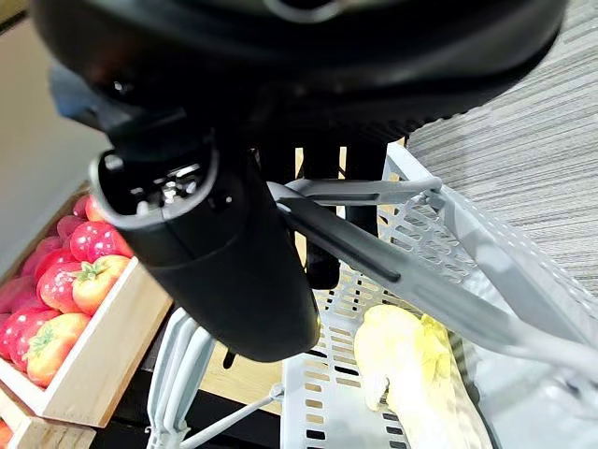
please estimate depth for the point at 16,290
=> 52.8 cm
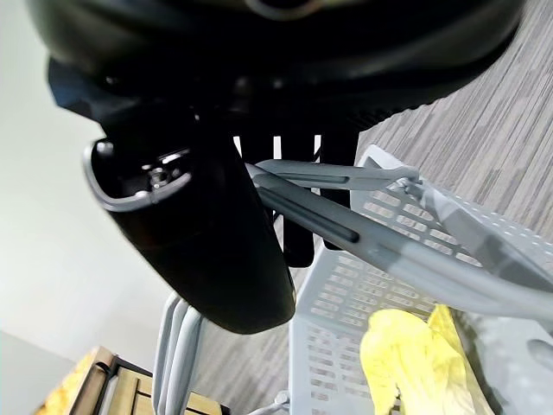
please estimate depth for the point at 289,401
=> 27.4 cm
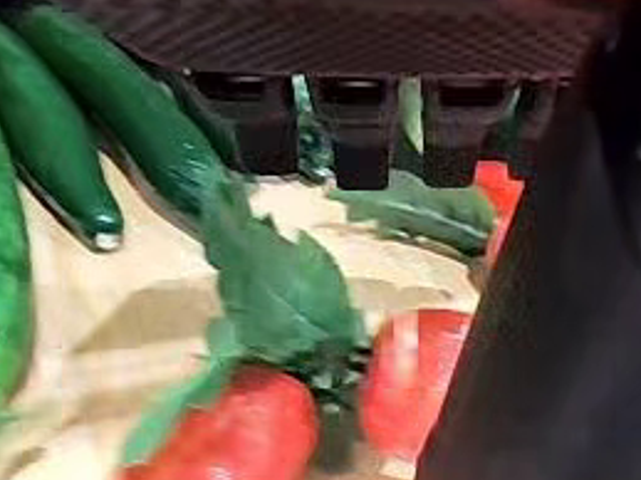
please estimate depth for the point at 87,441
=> 20.1 cm
